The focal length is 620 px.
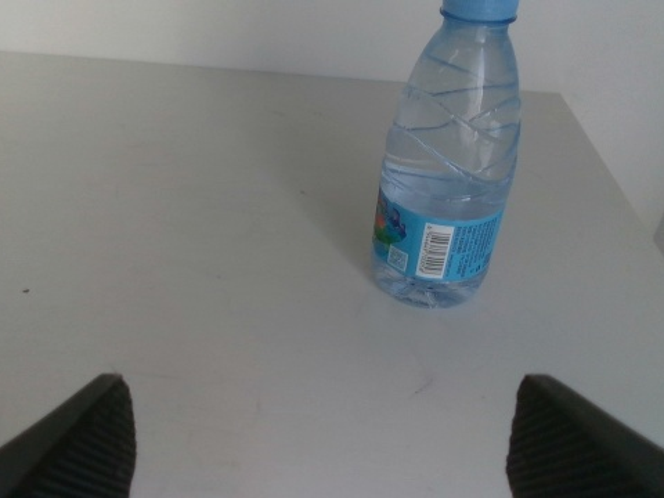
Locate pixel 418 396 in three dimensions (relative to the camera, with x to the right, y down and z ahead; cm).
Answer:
(4.0, 6.9, 29.5)

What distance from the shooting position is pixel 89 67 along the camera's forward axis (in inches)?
23.68

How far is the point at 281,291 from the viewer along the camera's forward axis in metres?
0.350

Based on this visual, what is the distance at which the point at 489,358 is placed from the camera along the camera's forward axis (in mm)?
320

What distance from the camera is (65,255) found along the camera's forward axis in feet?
1.178

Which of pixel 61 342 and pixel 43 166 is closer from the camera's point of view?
pixel 61 342

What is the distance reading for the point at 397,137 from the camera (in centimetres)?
30.4

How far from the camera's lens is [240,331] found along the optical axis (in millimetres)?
320

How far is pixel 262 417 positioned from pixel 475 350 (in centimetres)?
11.6

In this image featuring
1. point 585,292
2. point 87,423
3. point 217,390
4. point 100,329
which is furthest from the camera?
point 585,292

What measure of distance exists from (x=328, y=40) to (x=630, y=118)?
0.294 metres

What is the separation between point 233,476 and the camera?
25.1cm

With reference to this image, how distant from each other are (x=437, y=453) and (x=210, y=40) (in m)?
0.471

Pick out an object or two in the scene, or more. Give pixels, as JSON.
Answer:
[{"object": "water bottle", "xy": [446, 180]}]

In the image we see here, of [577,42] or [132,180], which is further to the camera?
[577,42]

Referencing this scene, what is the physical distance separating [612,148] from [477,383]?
16.51 inches

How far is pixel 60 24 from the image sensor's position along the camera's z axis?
59.4 cm

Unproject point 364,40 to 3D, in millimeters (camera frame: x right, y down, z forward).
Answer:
(31, -200, 606)
